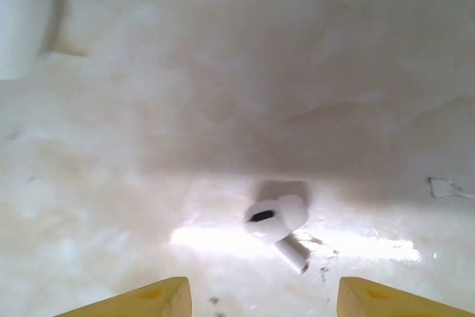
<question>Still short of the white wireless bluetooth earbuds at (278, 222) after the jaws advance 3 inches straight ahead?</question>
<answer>nope</answer>
